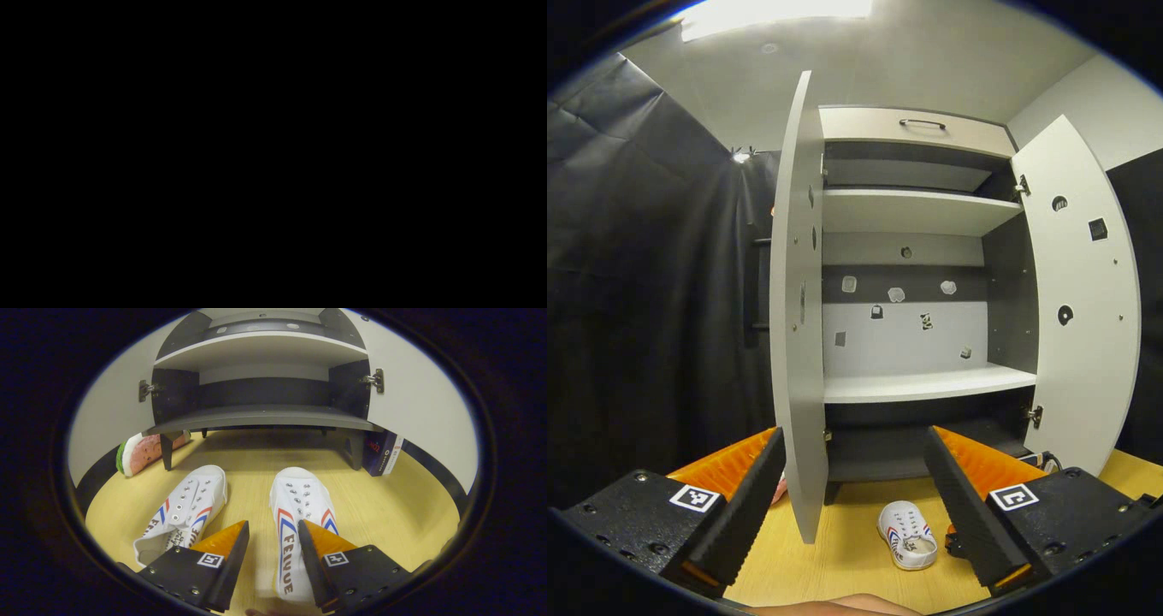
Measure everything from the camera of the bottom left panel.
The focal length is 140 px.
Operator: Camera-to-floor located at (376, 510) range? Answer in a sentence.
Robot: Its depth is about 18.2 centimetres.
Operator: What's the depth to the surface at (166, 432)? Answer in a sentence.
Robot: The camera is 20.1 centimetres from the surface at (166, 432).
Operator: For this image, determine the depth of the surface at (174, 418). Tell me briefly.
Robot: 26.9 centimetres, roughly.
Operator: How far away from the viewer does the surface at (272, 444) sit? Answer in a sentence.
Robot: Its depth is about 39.9 centimetres.
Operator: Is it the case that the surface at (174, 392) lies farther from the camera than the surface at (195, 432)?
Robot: no
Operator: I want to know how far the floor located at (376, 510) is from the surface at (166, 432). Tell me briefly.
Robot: Looks like 42.8 centimetres.
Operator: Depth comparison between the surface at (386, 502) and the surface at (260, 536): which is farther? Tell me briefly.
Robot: The surface at (386, 502), I'd say.
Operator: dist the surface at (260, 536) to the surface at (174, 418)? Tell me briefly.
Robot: About 36.3 centimetres apart.
